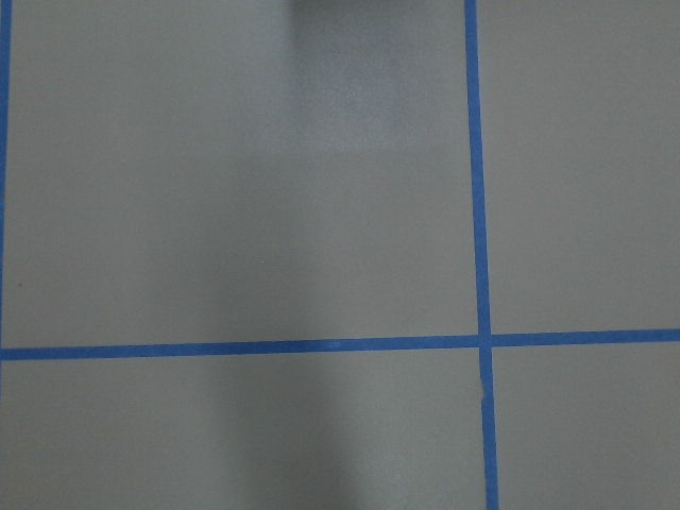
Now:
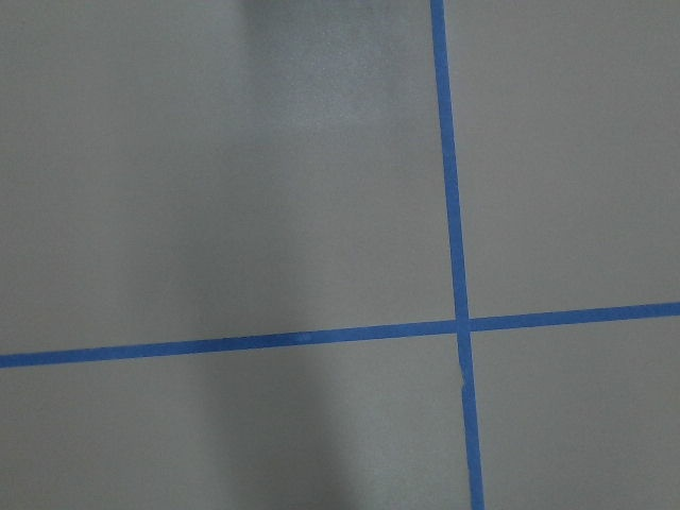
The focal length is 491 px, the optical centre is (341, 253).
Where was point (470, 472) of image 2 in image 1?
[486, 481]
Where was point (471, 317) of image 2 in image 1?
[493, 333]
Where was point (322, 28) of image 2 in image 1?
[365, 59]
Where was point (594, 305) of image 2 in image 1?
[609, 328]
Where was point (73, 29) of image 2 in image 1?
[136, 49]
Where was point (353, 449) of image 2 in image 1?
[375, 454]
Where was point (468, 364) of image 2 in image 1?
[488, 378]
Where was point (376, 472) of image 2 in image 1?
[397, 477]
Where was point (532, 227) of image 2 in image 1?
[553, 252]
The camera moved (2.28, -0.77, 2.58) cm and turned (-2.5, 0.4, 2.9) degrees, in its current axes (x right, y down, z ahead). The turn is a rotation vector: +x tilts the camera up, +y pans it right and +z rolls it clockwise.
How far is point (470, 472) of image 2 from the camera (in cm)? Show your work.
In image 1: (486, 481)
Lens distortion: small
Corrected for the turn = (486, 481) rotated by (2.5, -0.4, -2.9) degrees = (490, 448)
Parallax in y = 448 - 472 = -24 px
Pixels from centre = 448 - 253 = 195 px
Depth = (focal length * move down - pixels from centre * move ahead) / parallax = (491 * (-0.77) - 195 * 2.58) / (-24) = (-378.07 - 503.1) / (-24) = -881.17 / (-24) = 36.7 cm
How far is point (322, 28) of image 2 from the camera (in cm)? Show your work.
In image 1: (365, 59)
Lens distortion: small
Corrected for the turn = (365, 59) rotated by (2.5, -0.4, -2.9) degrees = (351, 33)
Parallax in x = 351 - 322 = 29 px
Pixels from centre = 351 - 341 = 10 px
Depth = (focal length * move right - pixels from centre * move ahead) / parallax = (491 * 2.28 - 10 * 2.58) / 29 = (1119.48 - 25.8) / 29 = 1093.68 / 29 = 37.7 cm
